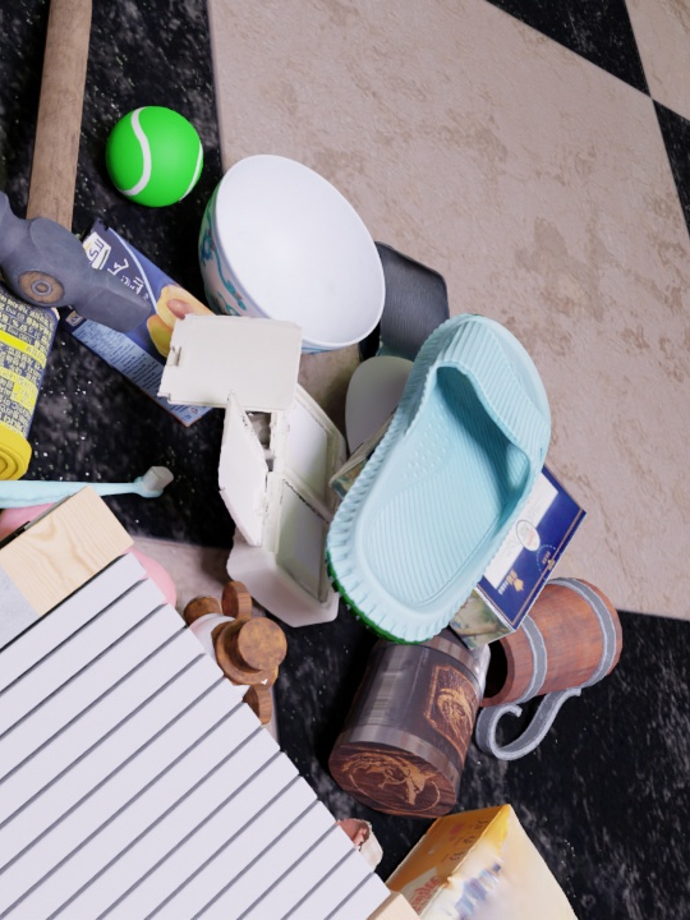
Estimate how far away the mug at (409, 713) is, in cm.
75.3
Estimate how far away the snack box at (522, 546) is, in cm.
76.8
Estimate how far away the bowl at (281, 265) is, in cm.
81.2
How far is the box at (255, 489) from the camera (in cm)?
71.4
